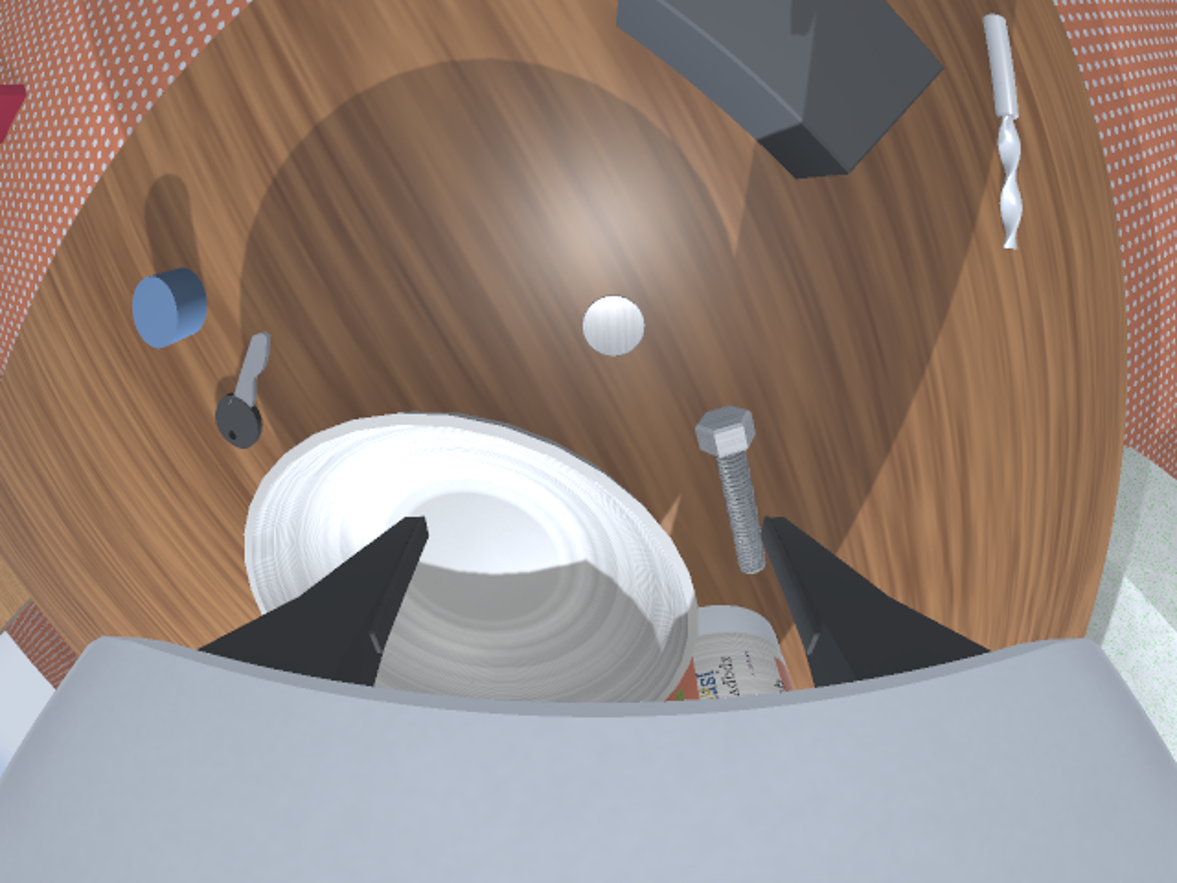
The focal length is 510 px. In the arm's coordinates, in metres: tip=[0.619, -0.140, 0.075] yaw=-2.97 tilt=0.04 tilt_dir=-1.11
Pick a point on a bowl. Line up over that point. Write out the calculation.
Bowl: pixel (491, 561)
Going straight down, the gripper lands at: (597, 380)
Error right in the picture ≈ -0.038 m
Error up in the picture ≈ -0.067 m
Picture right, in the arm's axes = (cos(yaw), sin(yaw)) = (cos(-2.97), sin(-2.97)) = (-0.985, -0.171)
Picture up, in the arm's axes = (-sin(yaw), cos(yaw)) = (0.171, -0.985)
Move = error right * picture right + error up * picture up = -0.038 * (-0.985, -0.171) + (-0.067) * (0.171, -0.985) = (0.026, 0.072) m
Goal = tip + move = (0.619, -0.140) + (0.026, 0.072) = (0.645, -0.068) m
Length of the move = sqrt(0.026^2 + 0.072^2) = 0.077 m
Lined up before the move (within 0.02 m)? 0.077 >= 0.02, so no
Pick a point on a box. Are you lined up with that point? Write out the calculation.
Box: pixel (793, 70)
Going straight down, the gripper lands at: (597, 380)
Error right in the picture ≈ 0.042 m
Error up in the picture ≈ 0.086 m
Picture right, in the arm's axes = (cos(yaw), sin(yaw)) = (cos(-2.97), sin(-2.97)) = (-0.985, -0.171)
Picture up, in the arm's axes = (-sin(yaw), cos(yaw)) = (0.171, -0.985)
Move = error right * picture right + error up * picture up = 0.042 * (-0.985, -0.171) + 0.086 * (0.171, -0.985) = (-0.027, -0.092) m
Goal = tip + move = (0.619, -0.140) + (-0.027, -0.092) = (0.592, -0.232) m
Length of the move = sqrt((-0.027)^2 + (-0.092)^2) = 0.096 m
Lined up (within 0.02 m)? 0.096 >= 0.02, so no
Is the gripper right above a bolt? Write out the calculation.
Bolt: pixel (729, 442)
Going straight down, the gripper lands at: (597, 380)
Error right in the picture ≈ 0.038 m
Error up in the picture ≈ -0.013 m
Picture right, in the arm's axes = (cos(yaw), sin(yaw)) = (cos(-2.97), sin(-2.97)) = (-0.985, -0.171)
Picture up, in the arm's axes = (-sin(yaw), cos(yaw)) = (0.171, -0.985)
Move = error right * picture right + error up * picture up = 0.038 * (-0.985, -0.171) + (-0.013) * (0.171, -0.985) = (-0.040, 0.006) m
Goal = tip + move = (0.619, -0.140) + (-0.040, 0.006) = (0.579, -0.134) m
Length of the move = sqrt((-0.040)^2 + 0.006^2) = 0.040 m
Lined up (within 0.02 m)? 0.040 >= 0.02, so no
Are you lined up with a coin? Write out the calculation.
Coin: pixel (613, 324)
Going straight down, the gripper lands at: (597, 380)
Error right in the picture ≈ 0.004 m
Error up in the picture ≈ 0.019 m
Picture right, in the arm's axes = (cos(yaw), sin(yaw)) = (cos(-2.97), sin(-2.97)) = (-0.985, -0.171)
Picture up, in the arm's axes = (-sin(yaw), cos(yaw)) = (0.171, -0.985)
Move = error right * picture right + error up * picture up = 0.004 * (-0.985, -0.171) + 0.019 * (0.171, -0.985) = (-0.001, -0.019) m
Goal = tip + move = (0.619, -0.140) + (-0.001, -0.019) = (0.618, -0.159) m
Length of the move = sqrt((-0.001)^2 + (-0.019)^2) = 0.019 m
Lined up (within 0.02 m)? 0.019 < 0.02, so yes
